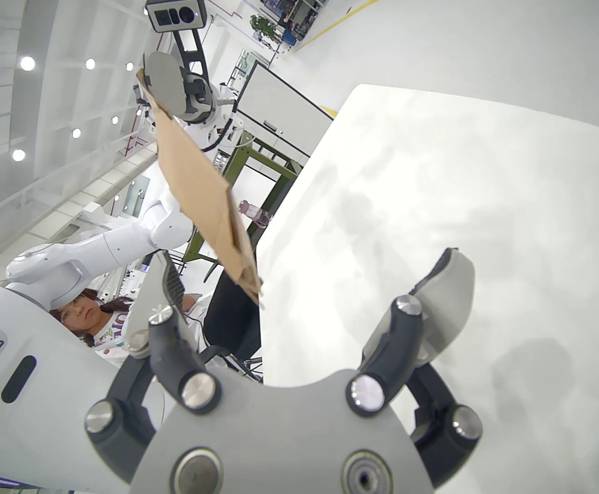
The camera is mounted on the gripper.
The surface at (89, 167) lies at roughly 511.3 centimetres from the camera.
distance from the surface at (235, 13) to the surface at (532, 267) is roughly 745.0 centimetres
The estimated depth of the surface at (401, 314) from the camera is 7.2 centimetres.
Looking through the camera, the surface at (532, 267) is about 16.9 centimetres away.
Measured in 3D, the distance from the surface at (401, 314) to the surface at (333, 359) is 29.9 centimetres.
